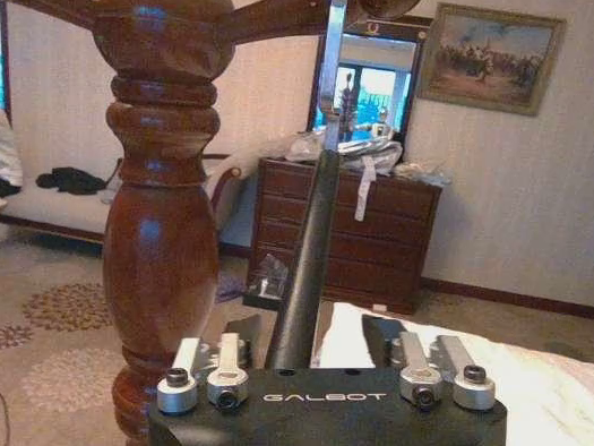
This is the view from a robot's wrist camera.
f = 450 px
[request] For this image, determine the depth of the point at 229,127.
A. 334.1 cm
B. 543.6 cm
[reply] A.
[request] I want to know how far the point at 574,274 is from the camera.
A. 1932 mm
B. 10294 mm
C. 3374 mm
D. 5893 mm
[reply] C.
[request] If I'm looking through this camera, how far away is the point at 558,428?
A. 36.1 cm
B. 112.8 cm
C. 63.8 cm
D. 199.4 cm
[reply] B.
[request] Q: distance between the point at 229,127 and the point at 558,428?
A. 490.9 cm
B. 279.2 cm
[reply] B.
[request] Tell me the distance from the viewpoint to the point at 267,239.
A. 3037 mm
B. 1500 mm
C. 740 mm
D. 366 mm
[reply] A.
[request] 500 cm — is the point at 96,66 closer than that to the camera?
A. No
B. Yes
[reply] B.
